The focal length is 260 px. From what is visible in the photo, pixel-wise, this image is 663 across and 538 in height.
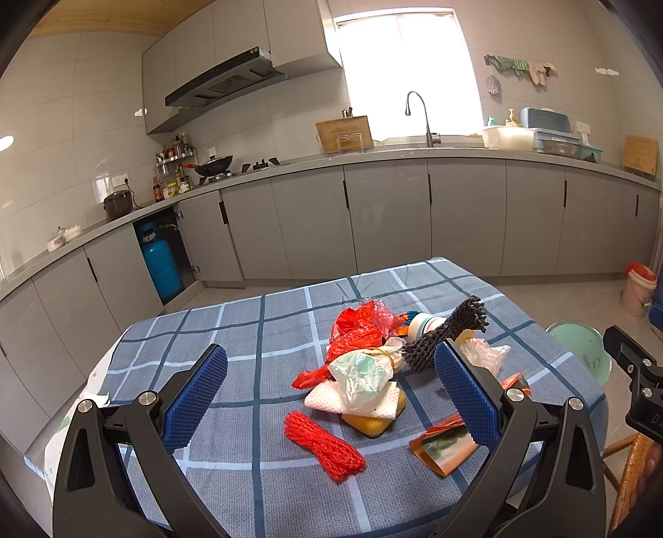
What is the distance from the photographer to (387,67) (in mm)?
1312

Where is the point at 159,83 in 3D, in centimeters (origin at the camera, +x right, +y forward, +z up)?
(-146.6, 139.1, 163.4)

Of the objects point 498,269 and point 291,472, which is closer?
point 291,472

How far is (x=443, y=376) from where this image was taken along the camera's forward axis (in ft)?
0.317

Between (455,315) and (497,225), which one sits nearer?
(455,315)

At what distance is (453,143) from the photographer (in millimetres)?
1424

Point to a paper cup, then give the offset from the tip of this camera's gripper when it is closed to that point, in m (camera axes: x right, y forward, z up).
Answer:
[420,325], offset (0.134, 0.218, -0.042)

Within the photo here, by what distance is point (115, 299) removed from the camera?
1.127 m

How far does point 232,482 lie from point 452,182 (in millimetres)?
1328

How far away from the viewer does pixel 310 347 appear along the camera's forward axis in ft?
1.347

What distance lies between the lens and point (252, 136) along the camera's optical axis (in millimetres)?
1798

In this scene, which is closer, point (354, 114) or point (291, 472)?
point (291, 472)

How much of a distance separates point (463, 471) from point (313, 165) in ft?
4.362

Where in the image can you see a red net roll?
[323,445]

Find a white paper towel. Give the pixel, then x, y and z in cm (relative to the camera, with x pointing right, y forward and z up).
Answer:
[331, 399], at (0.4, 26.4, -14.4)

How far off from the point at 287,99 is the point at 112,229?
59.51 inches

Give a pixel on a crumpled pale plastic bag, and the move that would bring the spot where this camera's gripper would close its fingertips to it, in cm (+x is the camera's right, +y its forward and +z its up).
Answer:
(364, 372), offset (3.7, 11.5, -6.8)

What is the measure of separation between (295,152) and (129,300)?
1558 mm

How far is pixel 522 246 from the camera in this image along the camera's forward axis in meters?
1.107

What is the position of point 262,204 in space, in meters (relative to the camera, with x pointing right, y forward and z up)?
(-0.384, 1.433, 0.393)

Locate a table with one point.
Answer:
(232, 364)

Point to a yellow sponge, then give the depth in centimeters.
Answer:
[375,420], 24.4 centimeters

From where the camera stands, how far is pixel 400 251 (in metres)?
1.339
